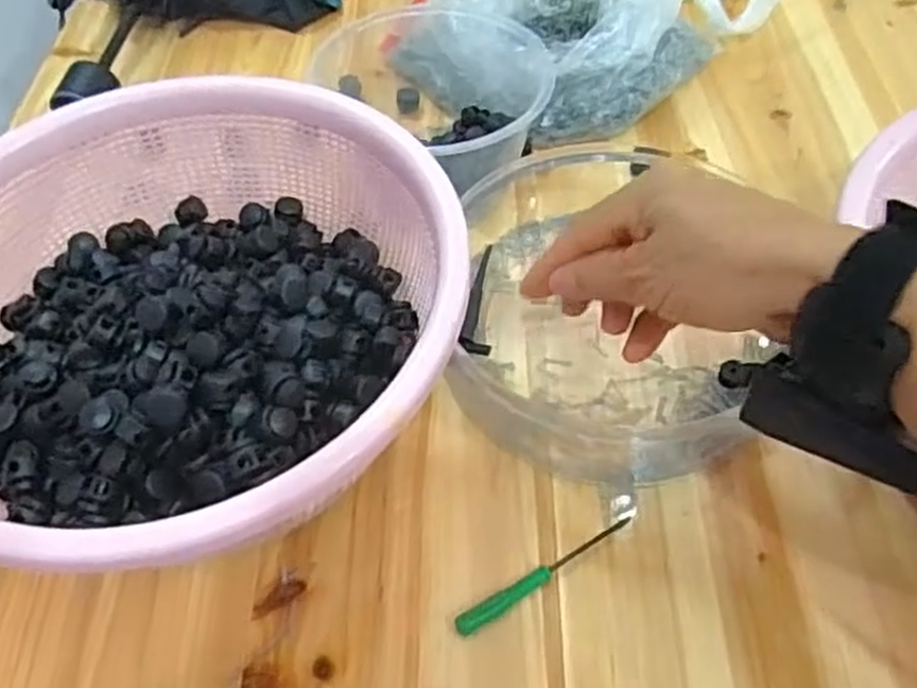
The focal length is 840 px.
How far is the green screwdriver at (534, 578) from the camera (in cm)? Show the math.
Edges: (455, 630), (630, 521)
True size parallel to the image plane ≈ 9.6 cm
Size in pixels = √((630 - 455)² + (630 - 521)²) = 206 px
Depth = focal length × true size / size in pixels = 840 × 9.6 / 206 = 39.1 cm
